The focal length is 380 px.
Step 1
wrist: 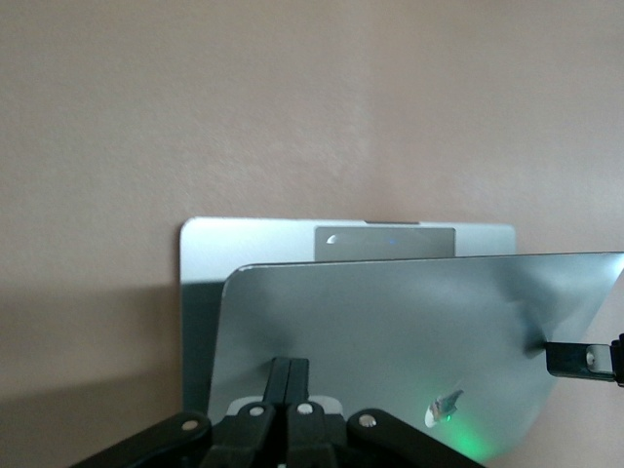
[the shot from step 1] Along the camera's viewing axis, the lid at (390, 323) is 0.191 m out.
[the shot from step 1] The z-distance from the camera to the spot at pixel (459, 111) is 0.325 m.
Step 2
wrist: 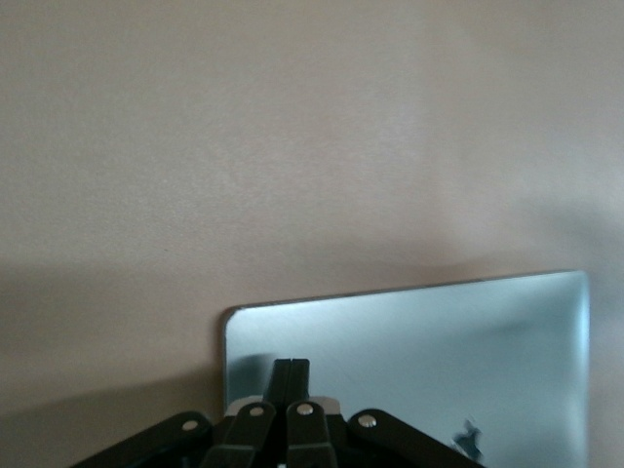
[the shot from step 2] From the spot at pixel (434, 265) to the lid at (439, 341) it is 0.048 m.
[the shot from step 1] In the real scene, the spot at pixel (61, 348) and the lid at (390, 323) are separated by 0.162 m, point to point.
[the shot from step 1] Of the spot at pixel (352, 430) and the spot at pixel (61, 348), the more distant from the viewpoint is the spot at pixel (61, 348).
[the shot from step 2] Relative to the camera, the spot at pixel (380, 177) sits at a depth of 0.220 m.
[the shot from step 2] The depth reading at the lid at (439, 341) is 0.236 m.
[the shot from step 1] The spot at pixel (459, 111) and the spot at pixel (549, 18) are 0.185 m apart.
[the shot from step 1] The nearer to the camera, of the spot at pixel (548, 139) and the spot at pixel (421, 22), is the spot at pixel (421, 22).
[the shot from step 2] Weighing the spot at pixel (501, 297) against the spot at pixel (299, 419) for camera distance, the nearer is the spot at pixel (299, 419).
